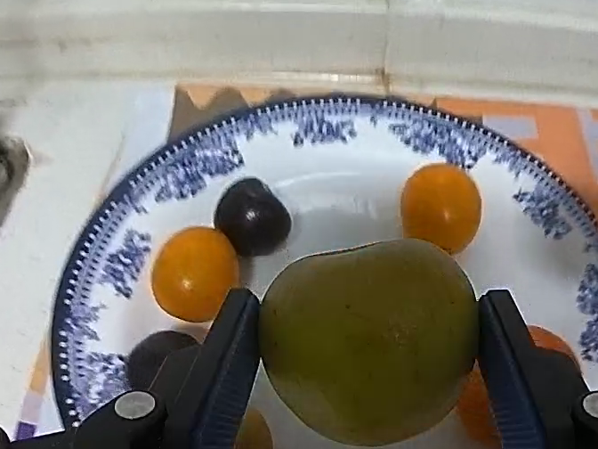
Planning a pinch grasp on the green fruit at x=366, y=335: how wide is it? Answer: My estimate is 0.046 m.
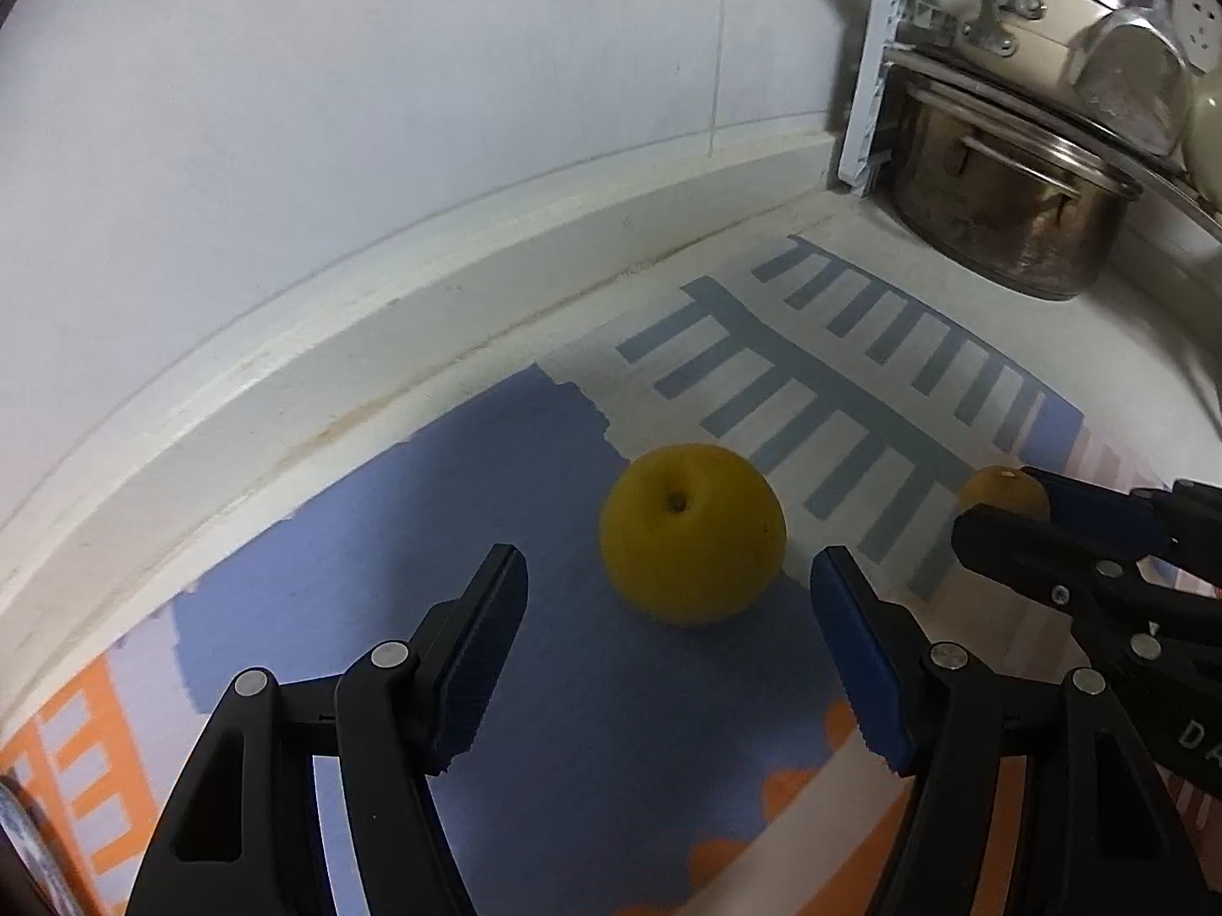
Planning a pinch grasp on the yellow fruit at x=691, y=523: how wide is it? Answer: My estimate is 0.046 m.
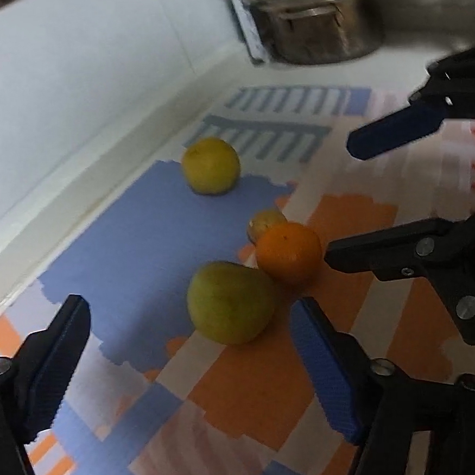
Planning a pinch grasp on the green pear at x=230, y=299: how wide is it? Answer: My estimate is 0.046 m.
